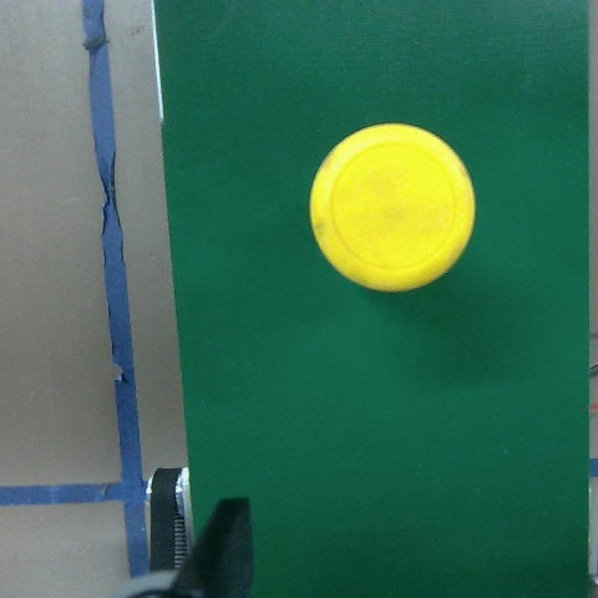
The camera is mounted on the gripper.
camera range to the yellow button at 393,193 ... 16 cm
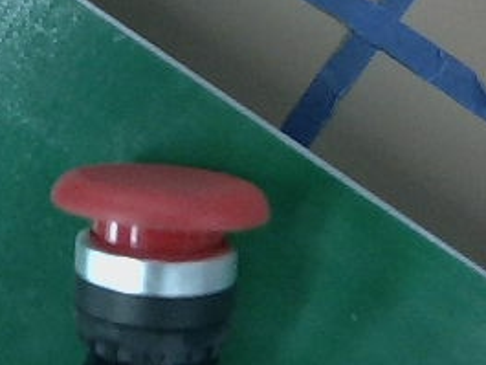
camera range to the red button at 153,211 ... 16 cm
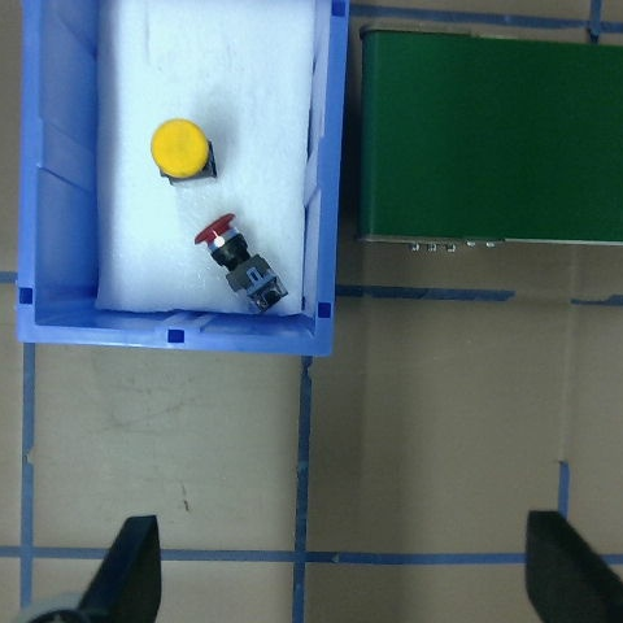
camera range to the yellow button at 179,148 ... 41 cm
